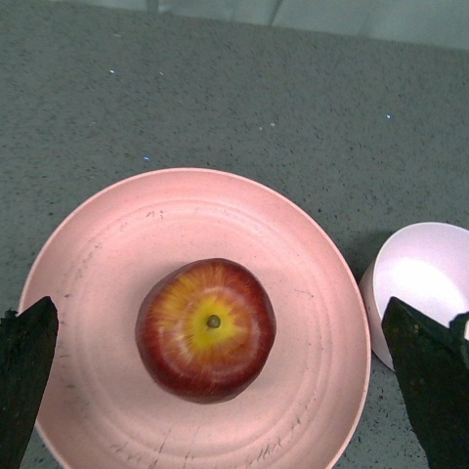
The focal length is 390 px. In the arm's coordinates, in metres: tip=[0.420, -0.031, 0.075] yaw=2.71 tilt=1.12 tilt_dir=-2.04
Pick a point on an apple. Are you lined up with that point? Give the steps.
Apple: pixel (204, 331)
Where the gripper would land if lowered vertically: (168, 421)
Offset right in the image ≈ 0.011 m
Offset up in the image ≈ 0.031 m
Image right, in the arm's axes = (cos(yaw), sin(yaw)) = (cos(2.71), sin(2.71)) = (-0.908, 0.418)
Image up, in the arm's axes = (-sin(yaw), cos(yaw)) = (-0.418, -0.908)
Move = offset right × image right + offset up × image up = 0.011 × (-0.908, 0.418) + 0.031 × (-0.418, -0.908) = (-0.023, -0.024) m
Goal = tip + move = (0.420, -0.031) + (-0.023, -0.024) = (0.397, -0.055) m
Distance to move = √((-0.023)² + (-0.024)²) = 0.033 m
Lined up (within 0.02 m)? 0.033 ≥ 0.02, so no
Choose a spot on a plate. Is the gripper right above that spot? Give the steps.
Plate: pixel (106, 417)
Where the gripper would land if lowered vertically: (168, 421)
Offset right in the image ≈ -0.039 m
Offset up in the image ≈ 0.001 m
Image right, in the arm's axes = (cos(yaw), sin(yaw)) = (cos(2.71), sin(2.71)) = (-0.908, 0.418)
Image up, in the arm's axes = (-sin(yaw), cos(yaw)) = (-0.418, -0.908)
Move = offset right × image right + offset up × image up = -0.039 × (-0.908, 0.418) + 0.001 × (-0.418, -0.908) = (0.035, -0.017) m
Goal = tip + move = (0.420, -0.031) + (0.035, -0.017) = (0.455, -0.048) m
Distance to move = √(0.035² + (-0.017)²) = 0.039 m
Lined up (within 0.02 m)? 0.039 ≥ 0.02, so no
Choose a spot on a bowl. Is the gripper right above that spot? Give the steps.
Bowl: pixel (435, 264)
Where the gripper would land if lowered vertically: (168, 421)
Offset right in the image ≈ 0.206 m
Offset up in the image ≈ 0.116 m
Image right, in the arm's axes = (cos(yaw), sin(yaw)) = (cos(2.71), sin(2.71)) = (-0.908, 0.418)
Image up, in the arm's axes = (-sin(yaw), cos(yaw)) = (-0.418, -0.908)
Move = offset right × image right + offset up × image up = 0.206 × (-0.908, 0.418) + 0.116 × (-0.418, -0.908) = (-0.236, -0.019) m
Goal = tip + move = (0.420, -0.031) + (-0.236, -0.019) = (0.184, -0.050) m
Distance to move = √((-0.236)² + (-0.019)²) = 0.237 m
Lined up (within 0.02 m)? 0.237 ≥ 0.02, so no
